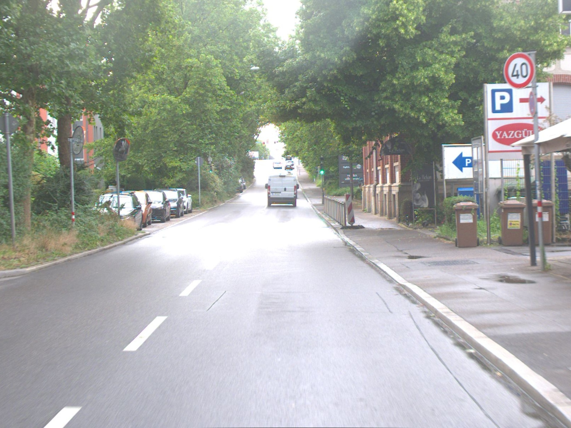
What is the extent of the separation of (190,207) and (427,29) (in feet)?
78.7

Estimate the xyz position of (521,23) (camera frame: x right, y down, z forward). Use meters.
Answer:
(7.41, -5.96, 38.25)

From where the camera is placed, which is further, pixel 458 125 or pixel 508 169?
pixel 458 125

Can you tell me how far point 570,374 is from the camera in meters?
9.44

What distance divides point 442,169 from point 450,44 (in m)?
4.60

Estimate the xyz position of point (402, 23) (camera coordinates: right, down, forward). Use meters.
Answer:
(3.56, -5.78, 37.34)

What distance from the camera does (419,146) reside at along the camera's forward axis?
1654 inches

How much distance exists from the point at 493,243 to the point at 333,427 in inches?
869

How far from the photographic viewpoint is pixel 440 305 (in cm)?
1526

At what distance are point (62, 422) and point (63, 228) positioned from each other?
23305 mm

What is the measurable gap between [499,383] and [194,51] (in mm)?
69132

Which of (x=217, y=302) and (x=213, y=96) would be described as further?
(x=213, y=96)

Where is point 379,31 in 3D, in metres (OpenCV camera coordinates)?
(2.94, -5.65, 38.13)

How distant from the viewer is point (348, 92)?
129 feet

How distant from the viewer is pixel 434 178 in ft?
136

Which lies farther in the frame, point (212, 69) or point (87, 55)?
point (212, 69)

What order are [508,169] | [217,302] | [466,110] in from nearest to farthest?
[217,302] → [508,169] → [466,110]

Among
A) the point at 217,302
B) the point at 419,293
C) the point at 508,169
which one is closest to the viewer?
the point at 217,302

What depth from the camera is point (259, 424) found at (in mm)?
7843

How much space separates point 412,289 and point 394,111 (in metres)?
22.4

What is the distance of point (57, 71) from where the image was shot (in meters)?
31.1

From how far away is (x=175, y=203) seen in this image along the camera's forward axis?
184 ft

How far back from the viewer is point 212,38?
79165mm
